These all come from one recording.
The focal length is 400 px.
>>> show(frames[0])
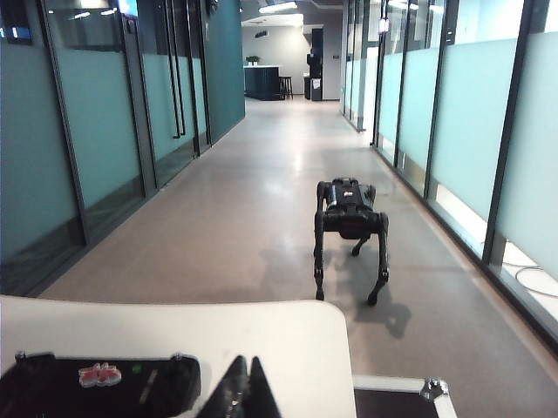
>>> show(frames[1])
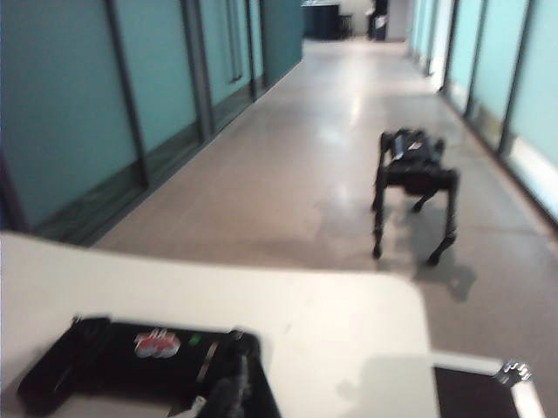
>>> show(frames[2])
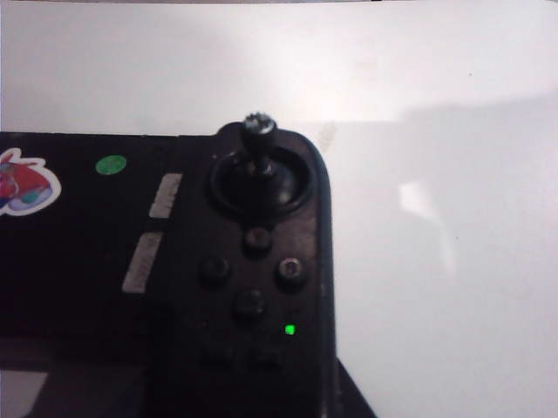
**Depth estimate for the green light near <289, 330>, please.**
The depth is 0.09 m.

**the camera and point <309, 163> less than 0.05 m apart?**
nope

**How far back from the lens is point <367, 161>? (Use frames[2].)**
Point <367, 161> sits about 0.18 m away.

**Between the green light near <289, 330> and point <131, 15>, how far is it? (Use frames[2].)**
Somewhere around 0.24 m.

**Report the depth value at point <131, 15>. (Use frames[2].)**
It's roughly 0.25 m from the lens.

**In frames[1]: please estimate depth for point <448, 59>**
Around 4.70 m.

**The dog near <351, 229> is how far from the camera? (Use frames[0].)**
The depth is 1.80 m.

